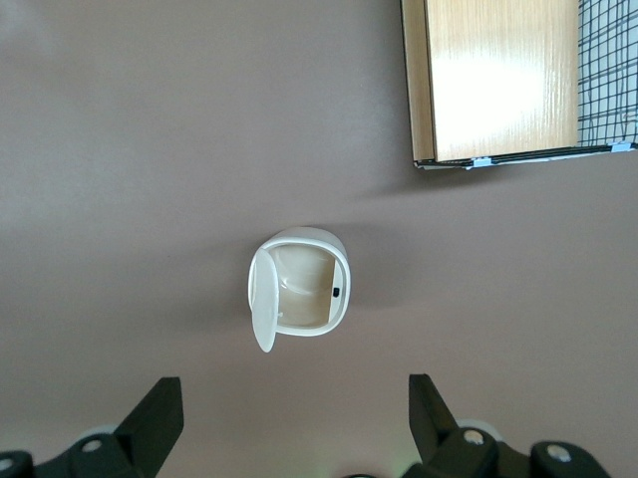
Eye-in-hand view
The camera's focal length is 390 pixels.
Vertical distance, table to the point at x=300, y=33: 0.000 m
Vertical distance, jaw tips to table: 0.466 m
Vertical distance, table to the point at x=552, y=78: 0.144 m
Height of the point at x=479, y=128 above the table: 0.144 m
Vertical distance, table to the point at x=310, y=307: 0.066 m
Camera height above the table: 0.606 m
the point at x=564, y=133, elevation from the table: 0.145 m
